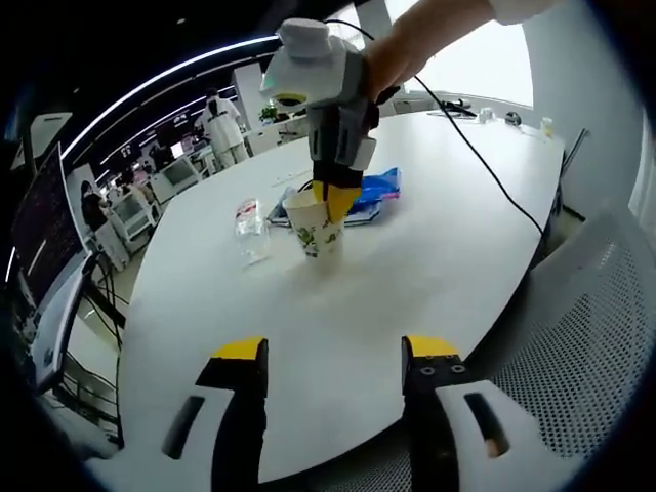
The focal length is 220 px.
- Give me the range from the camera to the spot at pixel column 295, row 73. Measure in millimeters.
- Approximately 121 mm.
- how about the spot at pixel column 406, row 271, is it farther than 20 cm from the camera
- yes
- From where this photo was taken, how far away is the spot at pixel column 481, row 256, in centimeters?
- I'd say 23.4 cm.
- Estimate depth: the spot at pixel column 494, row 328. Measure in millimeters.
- That's 161 mm.
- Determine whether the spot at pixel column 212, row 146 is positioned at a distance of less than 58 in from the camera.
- no
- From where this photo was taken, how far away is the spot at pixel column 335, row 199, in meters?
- Estimated at 0.211 m.
